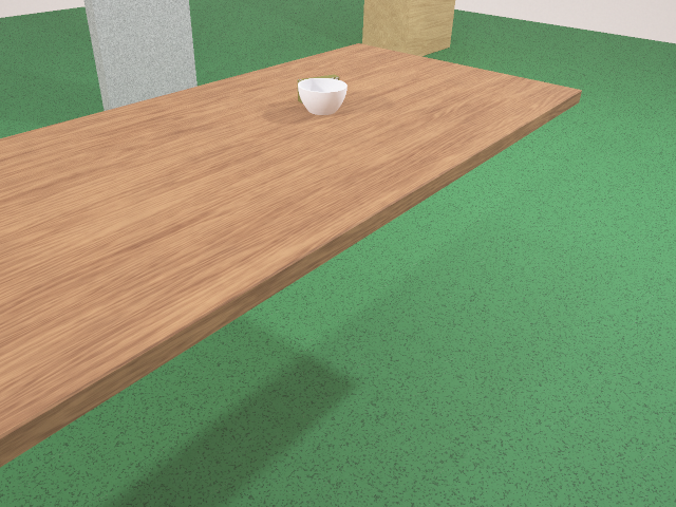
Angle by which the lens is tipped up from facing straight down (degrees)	58°
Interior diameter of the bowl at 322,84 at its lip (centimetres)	8cm
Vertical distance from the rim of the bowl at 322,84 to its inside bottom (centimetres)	5cm
